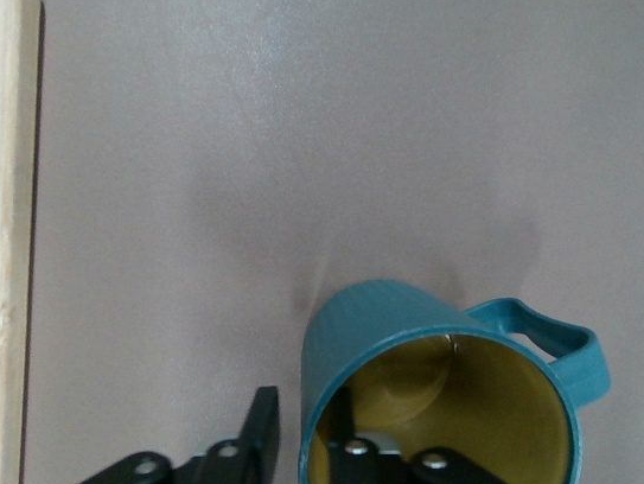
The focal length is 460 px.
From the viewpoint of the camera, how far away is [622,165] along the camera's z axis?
0.22 m

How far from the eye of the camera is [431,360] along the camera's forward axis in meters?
0.22

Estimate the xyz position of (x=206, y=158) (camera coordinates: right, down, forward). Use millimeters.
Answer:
(-52, -38, 209)

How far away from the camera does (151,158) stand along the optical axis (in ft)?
0.68

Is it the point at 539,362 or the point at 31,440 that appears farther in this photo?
the point at 31,440

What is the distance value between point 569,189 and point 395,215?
0.288 feet

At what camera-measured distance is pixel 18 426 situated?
0.21 m

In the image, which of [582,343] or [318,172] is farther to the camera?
[318,172]

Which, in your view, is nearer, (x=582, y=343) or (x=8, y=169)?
(x=582, y=343)

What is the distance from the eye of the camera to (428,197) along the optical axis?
0.709 feet

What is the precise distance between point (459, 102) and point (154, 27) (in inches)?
5.56

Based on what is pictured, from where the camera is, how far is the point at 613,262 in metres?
0.23

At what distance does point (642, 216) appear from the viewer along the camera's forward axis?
225 mm

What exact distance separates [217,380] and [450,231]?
0.13 meters

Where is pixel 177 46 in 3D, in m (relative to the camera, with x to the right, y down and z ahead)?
(-0.064, -0.086, 0.204)

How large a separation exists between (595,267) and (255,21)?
0.20 metres

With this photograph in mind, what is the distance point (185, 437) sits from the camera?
220 millimetres

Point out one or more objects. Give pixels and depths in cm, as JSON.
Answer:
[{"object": "cup", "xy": [426, 374], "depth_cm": 21.6}]
